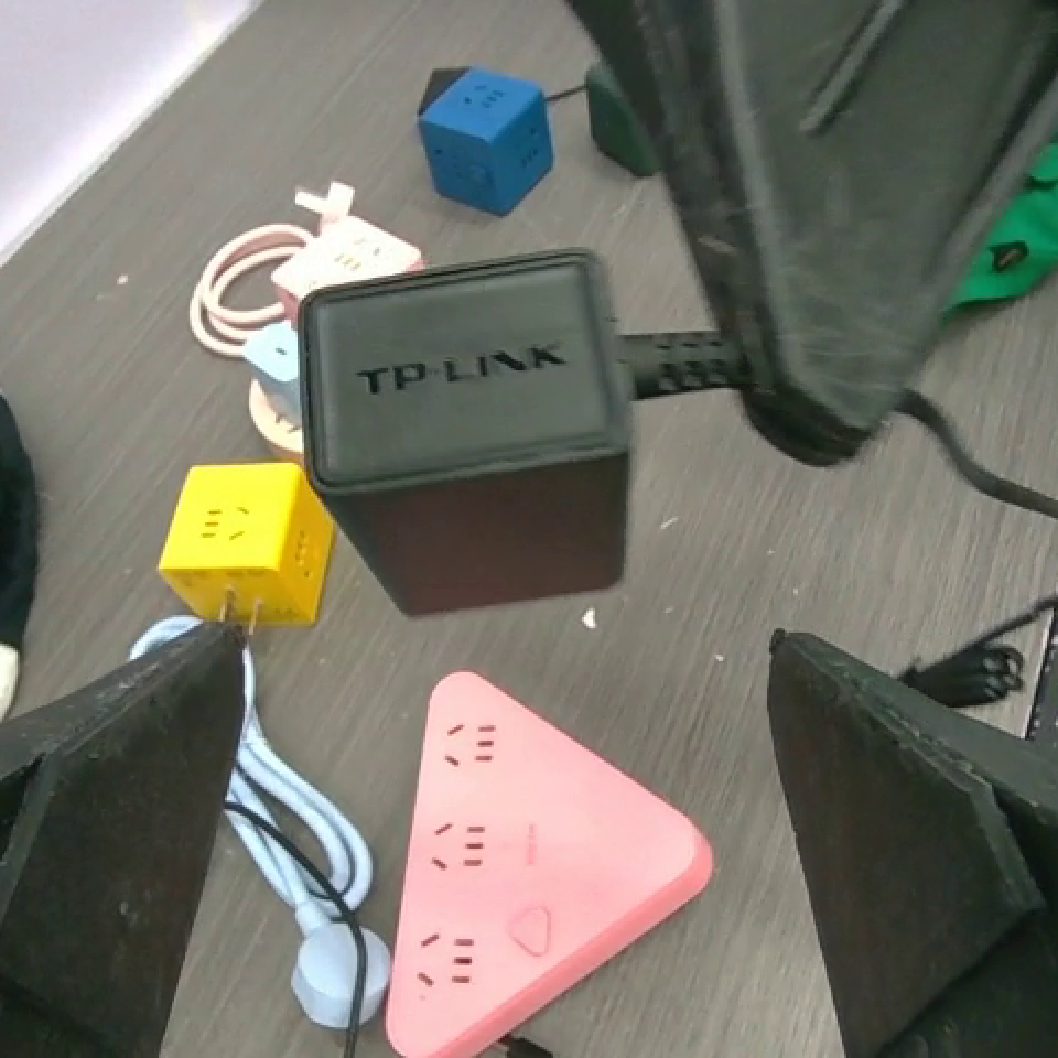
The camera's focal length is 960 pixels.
the yellow cube socket seen at (243, 560) depth value: 0.429 metres
estimated width of the yellow cube socket seen at (243, 560): 0.080 metres
depth reading for the pink triangular power strip seen at (556, 858): 0.356 metres
